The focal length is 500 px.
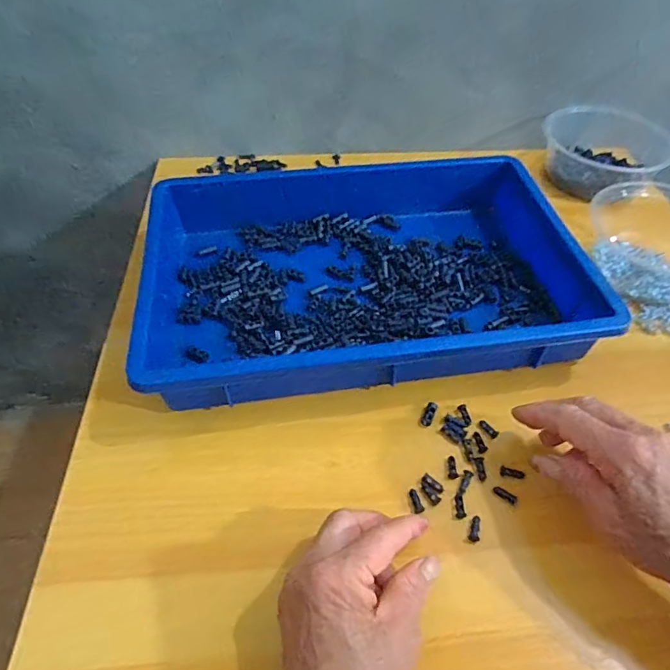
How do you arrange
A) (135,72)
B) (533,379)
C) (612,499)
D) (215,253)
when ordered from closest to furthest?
1. (612,499)
2. (533,379)
3. (215,253)
4. (135,72)

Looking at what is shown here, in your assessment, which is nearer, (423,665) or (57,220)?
(423,665)

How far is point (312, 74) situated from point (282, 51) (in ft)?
0.128

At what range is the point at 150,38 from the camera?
53.7cm

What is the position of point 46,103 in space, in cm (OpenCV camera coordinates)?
(-31.9, -25.7, 57.8)

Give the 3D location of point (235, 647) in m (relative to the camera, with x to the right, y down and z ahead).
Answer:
(-0.057, 0.180, 0.287)

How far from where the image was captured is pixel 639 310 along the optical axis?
17.77 inches

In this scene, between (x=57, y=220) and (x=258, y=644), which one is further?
(x=57, y=220)

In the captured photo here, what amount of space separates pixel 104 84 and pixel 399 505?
534 millimetres

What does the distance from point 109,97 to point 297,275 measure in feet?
1.026

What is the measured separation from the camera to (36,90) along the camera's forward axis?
56.7 cm

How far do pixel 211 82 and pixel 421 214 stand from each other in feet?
0.916

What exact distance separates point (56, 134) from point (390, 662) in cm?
63.9

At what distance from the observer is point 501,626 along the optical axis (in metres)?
0.297

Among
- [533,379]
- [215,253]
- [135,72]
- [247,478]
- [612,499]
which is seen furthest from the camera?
[135,72]

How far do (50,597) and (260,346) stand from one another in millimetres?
215

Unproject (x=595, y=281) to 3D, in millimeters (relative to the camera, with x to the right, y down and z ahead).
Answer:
(211, -44, 400)

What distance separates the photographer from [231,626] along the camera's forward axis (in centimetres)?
29.4

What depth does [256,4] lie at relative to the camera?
525mm

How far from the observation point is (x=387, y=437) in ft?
1.231

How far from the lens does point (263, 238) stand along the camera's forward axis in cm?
51.4

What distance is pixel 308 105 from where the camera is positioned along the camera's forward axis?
597 mm

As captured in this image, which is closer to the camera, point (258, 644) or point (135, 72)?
point (258, 644)
